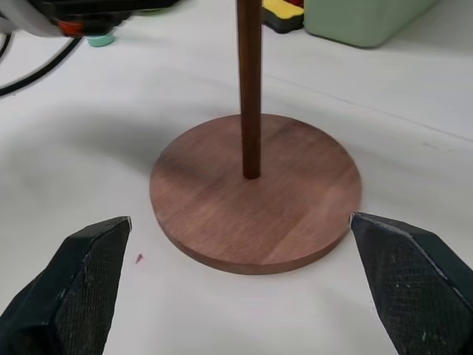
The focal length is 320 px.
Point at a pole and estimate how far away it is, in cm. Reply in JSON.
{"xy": [251, 151], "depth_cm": 20.4}
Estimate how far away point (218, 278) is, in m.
0.18
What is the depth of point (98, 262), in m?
0.08
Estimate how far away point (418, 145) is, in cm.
24.3
